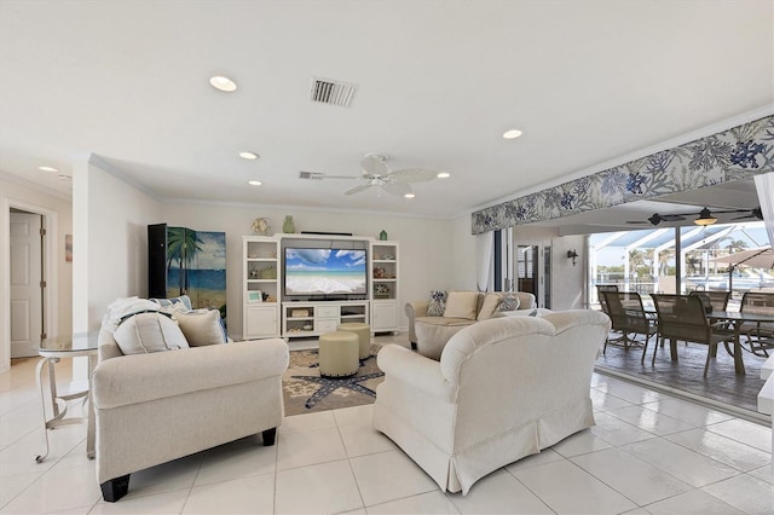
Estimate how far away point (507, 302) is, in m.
4.645
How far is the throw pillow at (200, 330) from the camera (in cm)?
243.4
